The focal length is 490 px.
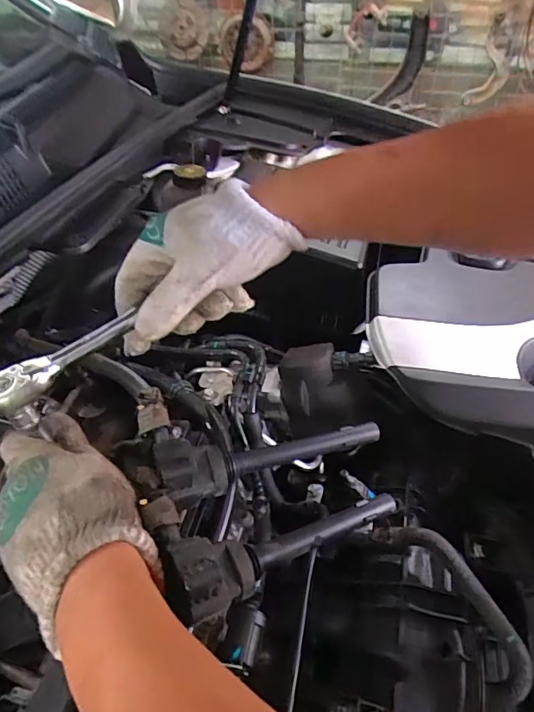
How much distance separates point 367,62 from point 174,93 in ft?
5.24

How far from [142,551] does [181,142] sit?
68.2cm

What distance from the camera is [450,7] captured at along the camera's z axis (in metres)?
2.01

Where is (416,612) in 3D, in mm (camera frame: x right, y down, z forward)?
(112, 192, 367)

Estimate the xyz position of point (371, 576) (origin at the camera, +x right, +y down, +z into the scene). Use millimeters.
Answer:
(86, 180, 401)

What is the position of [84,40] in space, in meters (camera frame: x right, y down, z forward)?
(-0.358, -0.618, 0.961)

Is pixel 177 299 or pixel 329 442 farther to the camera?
pixel 329 442

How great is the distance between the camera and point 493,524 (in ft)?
1.48

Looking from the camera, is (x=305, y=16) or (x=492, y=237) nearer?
(x=492, y=237)

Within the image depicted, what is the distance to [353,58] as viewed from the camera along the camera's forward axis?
232.0 cm

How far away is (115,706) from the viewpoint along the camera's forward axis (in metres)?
0.21

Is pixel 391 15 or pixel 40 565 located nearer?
pixel 40 565

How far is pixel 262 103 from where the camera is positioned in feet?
3.31

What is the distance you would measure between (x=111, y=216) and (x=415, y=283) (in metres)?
0.36

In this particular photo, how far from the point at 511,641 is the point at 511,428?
15.7 centimetres

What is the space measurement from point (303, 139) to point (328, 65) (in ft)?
6.01

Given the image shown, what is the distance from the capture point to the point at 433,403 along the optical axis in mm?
430

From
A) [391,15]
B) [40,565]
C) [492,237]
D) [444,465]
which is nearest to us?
[40,565]

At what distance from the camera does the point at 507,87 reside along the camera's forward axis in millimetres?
1980

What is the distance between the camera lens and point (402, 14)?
7.027 ft

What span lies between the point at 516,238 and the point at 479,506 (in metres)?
0.40

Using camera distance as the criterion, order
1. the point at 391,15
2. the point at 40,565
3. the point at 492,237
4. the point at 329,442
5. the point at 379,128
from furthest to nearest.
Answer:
the point at 391,15 → the point at 379,128 → the point at 329,442 → the point at 492,237 → the point at 40,565

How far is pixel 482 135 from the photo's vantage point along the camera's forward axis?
0.29 metres
